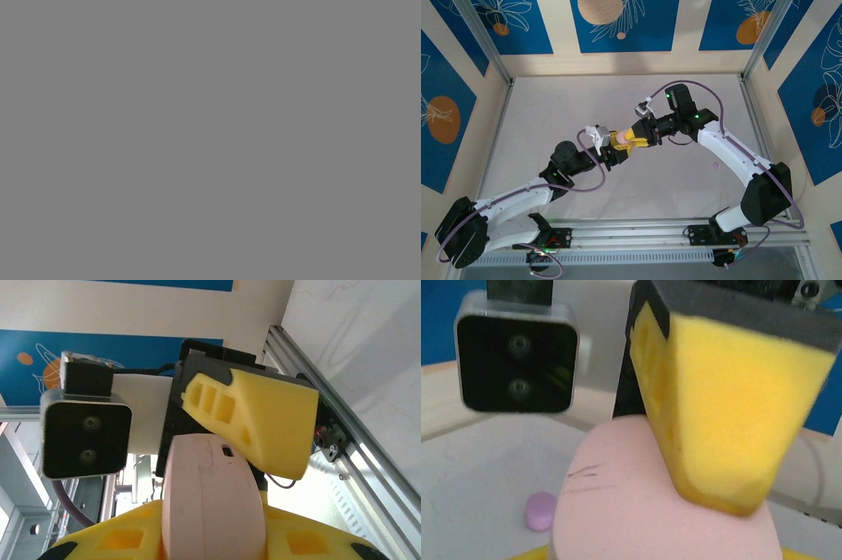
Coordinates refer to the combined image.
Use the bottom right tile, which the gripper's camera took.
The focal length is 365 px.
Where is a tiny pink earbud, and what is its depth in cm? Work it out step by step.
Pixel: (540, 510)
Opposite edges: (536, 530), (543, 492)
Span in the image = √((543 − 536)² + (530 − 492)²) = 39 px
Actual span ≈ 5.5 cm
Depth = focal length × actual span / span in the image = 365 × 5.5 / 39 = 51.5 cm
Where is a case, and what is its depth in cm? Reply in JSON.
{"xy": [652, 544], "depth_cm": 6.1}
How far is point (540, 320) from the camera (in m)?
0.128
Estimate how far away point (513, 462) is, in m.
0.623
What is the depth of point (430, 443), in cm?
63.2
